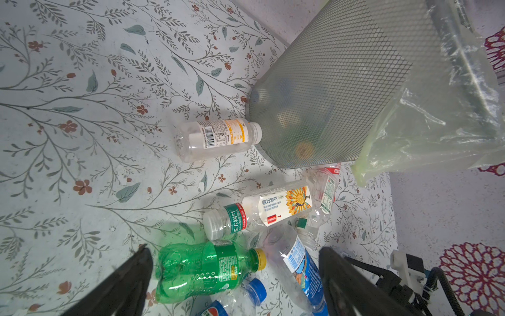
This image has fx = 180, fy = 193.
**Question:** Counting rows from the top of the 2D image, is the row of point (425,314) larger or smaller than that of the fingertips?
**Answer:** Larger.

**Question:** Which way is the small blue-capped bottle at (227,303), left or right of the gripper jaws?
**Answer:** Left.

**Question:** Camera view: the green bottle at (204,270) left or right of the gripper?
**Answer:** Left.

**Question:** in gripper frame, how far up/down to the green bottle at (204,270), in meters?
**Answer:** Down: 0.133 m.

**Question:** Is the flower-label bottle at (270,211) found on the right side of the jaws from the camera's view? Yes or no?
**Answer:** Yes.

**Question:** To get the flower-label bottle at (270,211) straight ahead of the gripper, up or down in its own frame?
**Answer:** Down.

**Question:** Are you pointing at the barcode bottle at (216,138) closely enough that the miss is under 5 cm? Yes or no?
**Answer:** Yes.

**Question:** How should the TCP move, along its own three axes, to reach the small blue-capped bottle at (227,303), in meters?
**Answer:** Left: 0.015 m, down: 0.237 m, forward: 0.094 m.

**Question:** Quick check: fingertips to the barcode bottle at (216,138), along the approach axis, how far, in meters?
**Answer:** Around 0.190 m.

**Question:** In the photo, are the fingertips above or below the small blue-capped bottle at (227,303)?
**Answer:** Above.

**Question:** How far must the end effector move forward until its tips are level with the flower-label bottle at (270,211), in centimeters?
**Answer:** Around 15.6 cm.

